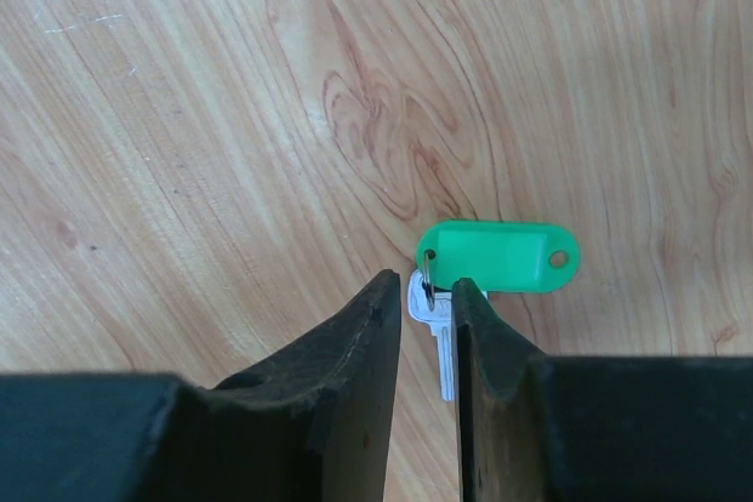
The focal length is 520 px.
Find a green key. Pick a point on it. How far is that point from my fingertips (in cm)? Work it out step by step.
Where the fingertips would meet: pixel (423, 285), depth ≈ 14.9 cm
Green key: pixel (519, 256), depth ≈ 15.4 cm
Ahead = object depth - fingertip depth = 15.4 - 14.9 = 0.5 cm
Right of the fingertips ≈ 2.8 cm
Down from the fingertips ≈ -0.8 cm
Total distance = √(ahead² + right² + down²) = √(0.5² + 2.8² + (-0.8)²) = 3.0 cm
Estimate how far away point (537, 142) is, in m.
0.146
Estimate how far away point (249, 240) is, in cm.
15.9
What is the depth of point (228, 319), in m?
0.170
